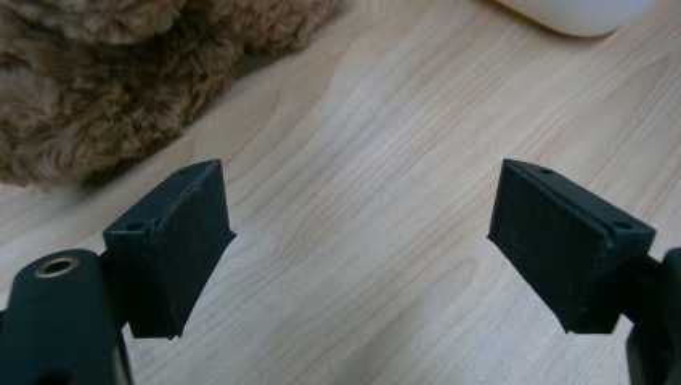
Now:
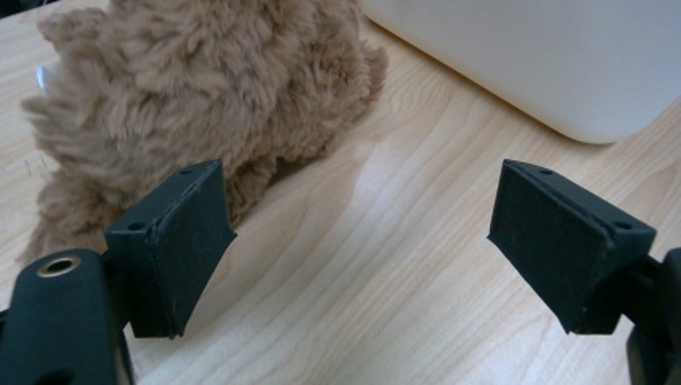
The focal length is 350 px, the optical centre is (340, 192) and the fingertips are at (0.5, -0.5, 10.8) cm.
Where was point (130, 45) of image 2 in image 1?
out of view
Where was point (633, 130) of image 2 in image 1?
[634, 18]
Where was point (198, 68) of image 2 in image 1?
out of view
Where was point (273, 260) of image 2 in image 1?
[242, 147]
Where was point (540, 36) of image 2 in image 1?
out of view
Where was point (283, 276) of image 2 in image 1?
[252, 161]
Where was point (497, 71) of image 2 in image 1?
out of view
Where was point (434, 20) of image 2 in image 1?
out of view
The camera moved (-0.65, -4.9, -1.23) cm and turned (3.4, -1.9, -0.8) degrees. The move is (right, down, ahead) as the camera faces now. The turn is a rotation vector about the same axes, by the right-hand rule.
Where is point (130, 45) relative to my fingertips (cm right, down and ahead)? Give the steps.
Match in image 1: out of view, so can't triangulate
Estimated depth ≈ 12.4 cm
Right of the camera = (x - centre x) × depth / focal length = (130 - 340) × 12.4 / 350 = -7.4 cm
Down from the camera = (y - centre y) × depth / focal length = (45 - 192) × 12.4 / 350 = -5.2 cm
Offset = (right, down, depth) - fingertips = (-7.4, -5.2, 12.4) - (0.5, -0.5, 10.8) = (-7.9, -4.7, 1.6) cm
Would the fingertips close on that exact spot? no
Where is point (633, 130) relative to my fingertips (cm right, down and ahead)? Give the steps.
Match in image 1: (634, 18)
Lens distortion: small
With the camera's turn undone = (634, 18) rotated by (-3.4, 1.9, 0.8) degrees = (648, 43)
Disparity in y = 43 - 130 = -87 px
Pixels from centre = 43 - 192 = -149 px
Depth = (focal length × move down - pixels from centre × move ahead) / disparity = (350 × (-4.9) - (-149) × (-1.23)) / (-87) = (-1715 - 183.27) / (-87) = -1898.27 / (-87) = 21.8 cm
Right of the camera ≈ 18.5 cm
Down from the camera ≈ -3.9 cm
Offset = (right, down, depth) - fingertips = (18.5, -3.9, 21.8) - (0.5, -0.5, 10.8) = (18.0, -3.4, 11.0) cm
Would the fingertips close on that exact spot? no
